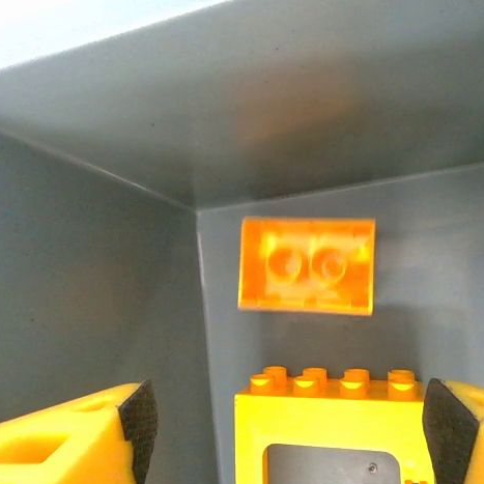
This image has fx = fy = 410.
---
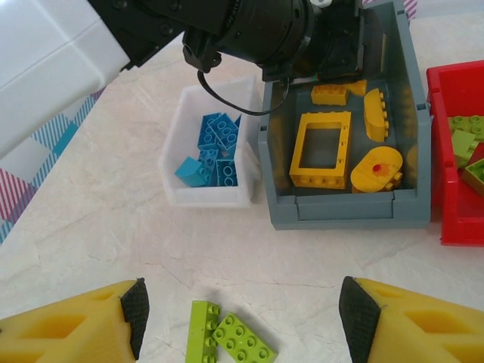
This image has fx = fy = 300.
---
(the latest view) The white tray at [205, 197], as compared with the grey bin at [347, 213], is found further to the left in the image.
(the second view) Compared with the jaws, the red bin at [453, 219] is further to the right in the image.
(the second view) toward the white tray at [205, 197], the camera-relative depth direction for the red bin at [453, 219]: farther
